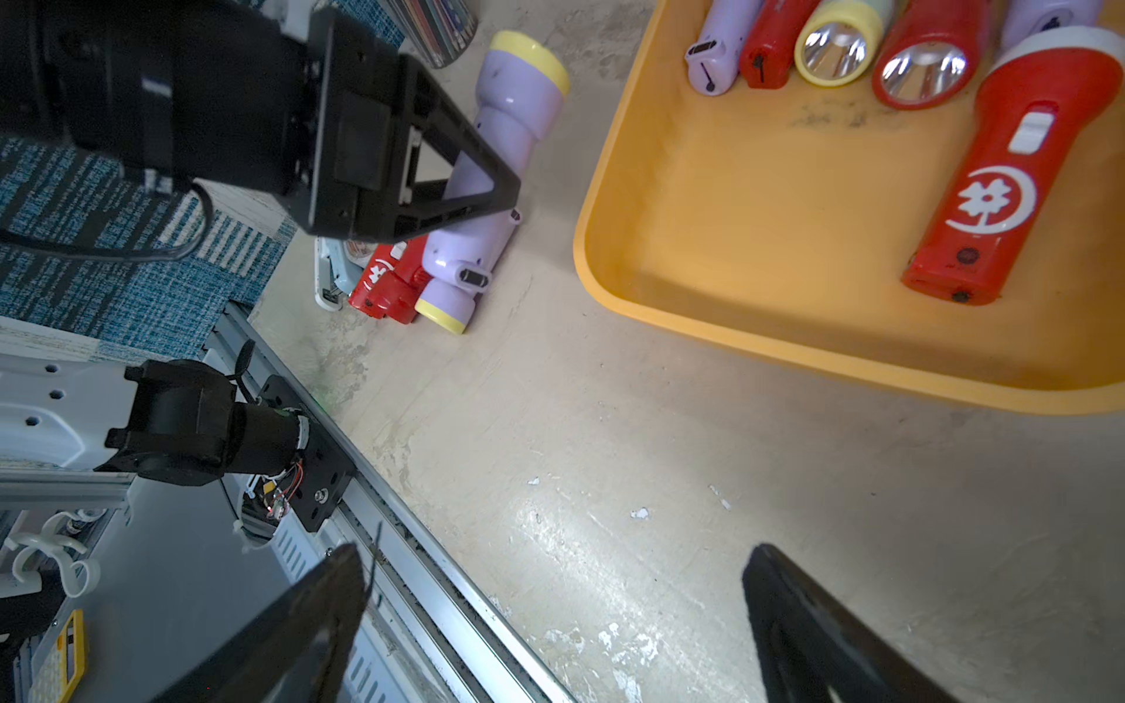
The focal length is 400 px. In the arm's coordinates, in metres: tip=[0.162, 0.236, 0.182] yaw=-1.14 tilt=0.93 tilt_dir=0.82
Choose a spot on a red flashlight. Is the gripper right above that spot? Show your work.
Red flashlight: at (935, 45)
Where the gripper would land: (685, 539)
Offset right in the image: about 0.168 m
Offset up in the image: about 0.238 m
Image right, in the arm's axes = (cos(yaw), sin(yaw)) = (cos(-1.14), sin(-1.14)) = (0.418, -0.909)
Image up, in the arm's axes = (-sin(yaw), cos(yaw)) = (0.909, 0.418)
Move = offset right * image right + offset up * image up = 0.168 * (0.418, -0.909) + 0.238 * (0.909, 0.418) = (0.287, -0.053) m
New position = tip + move = (0.162, 0.236) + (0.287, -0.053) = (0.449, 0.183) m
Length of the move = sqrt(0.287^2 + (-0.053)^2) = 0.292 m
Lined up (within 0.02 m)? 0.292 >= 0.02, so no
